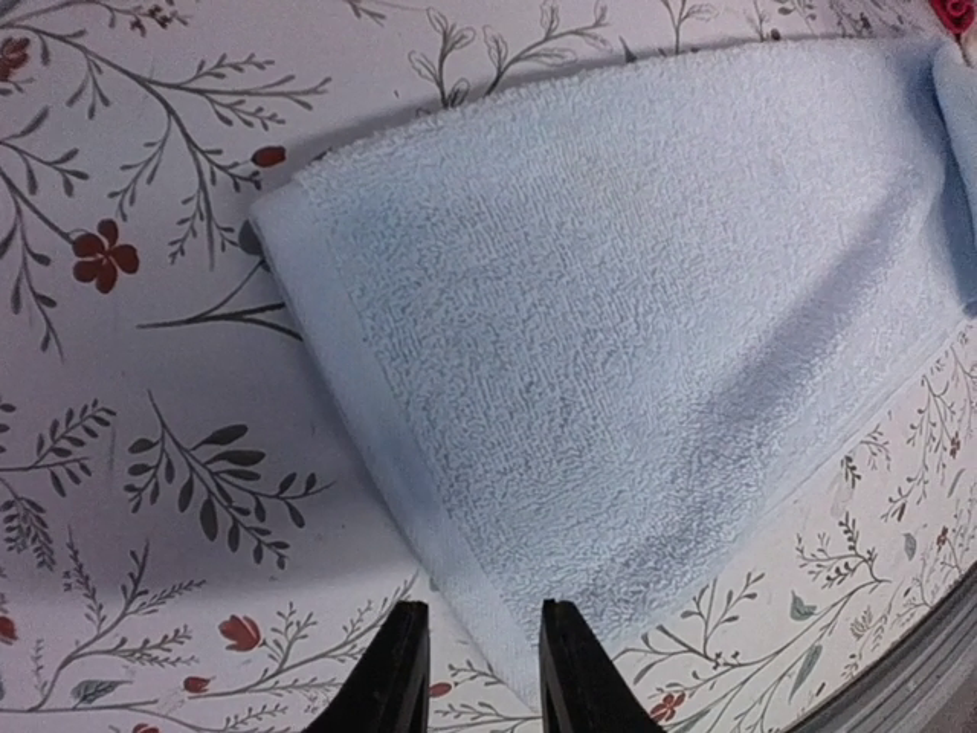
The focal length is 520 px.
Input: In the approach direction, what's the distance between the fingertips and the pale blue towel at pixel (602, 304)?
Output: 0.07 m
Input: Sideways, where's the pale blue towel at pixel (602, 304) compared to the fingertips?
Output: 0.03 m to the right
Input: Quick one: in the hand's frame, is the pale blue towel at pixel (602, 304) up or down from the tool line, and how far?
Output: 0.04 m up
